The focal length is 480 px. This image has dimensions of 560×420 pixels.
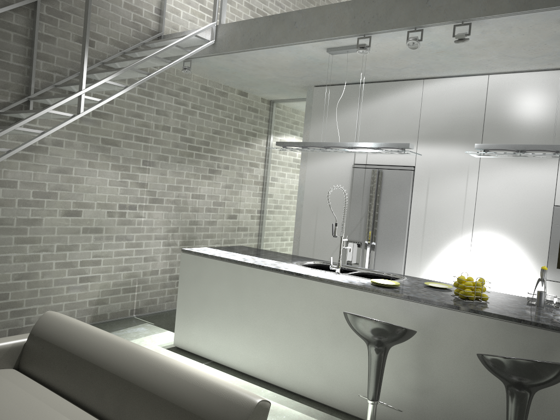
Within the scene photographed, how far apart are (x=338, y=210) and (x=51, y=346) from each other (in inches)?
147

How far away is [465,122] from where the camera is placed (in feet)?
16.4

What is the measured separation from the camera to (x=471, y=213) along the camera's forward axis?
16.3ft

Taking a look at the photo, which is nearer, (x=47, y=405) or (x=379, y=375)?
(x=47, y=405)

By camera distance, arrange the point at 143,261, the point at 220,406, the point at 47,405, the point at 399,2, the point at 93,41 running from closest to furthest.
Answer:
1. the point at 220,406
2. the point at 47,405
3. the point at 399,2
4. the point at 93,41
5. the point at 143,261

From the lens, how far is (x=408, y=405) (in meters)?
3.34

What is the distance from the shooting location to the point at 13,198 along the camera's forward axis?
177 inches

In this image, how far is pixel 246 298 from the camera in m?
4.22

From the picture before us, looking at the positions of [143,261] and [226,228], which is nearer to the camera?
[143,261]

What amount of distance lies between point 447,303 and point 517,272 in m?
1.89

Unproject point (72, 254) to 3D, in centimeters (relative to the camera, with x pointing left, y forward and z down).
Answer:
(215, 501, 46)

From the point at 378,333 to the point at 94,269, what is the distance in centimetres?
353

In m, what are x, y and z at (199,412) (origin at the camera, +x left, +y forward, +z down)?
(0.36, 2.16, 0.90)

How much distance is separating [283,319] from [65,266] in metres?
2.45

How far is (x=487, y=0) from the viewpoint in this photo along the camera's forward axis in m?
3.48

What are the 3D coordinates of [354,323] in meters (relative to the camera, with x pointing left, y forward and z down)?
(-0.44, 2.91, 0.68)

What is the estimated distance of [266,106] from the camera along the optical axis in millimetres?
7293

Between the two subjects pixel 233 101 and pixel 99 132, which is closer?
pixel 99 132

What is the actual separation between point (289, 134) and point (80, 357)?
16.4 feet

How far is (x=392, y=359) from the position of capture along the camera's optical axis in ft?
11.2

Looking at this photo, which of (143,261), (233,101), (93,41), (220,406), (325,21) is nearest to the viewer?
(220,406)

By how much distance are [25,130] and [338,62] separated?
300 centimetres

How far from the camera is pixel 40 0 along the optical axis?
4522mm
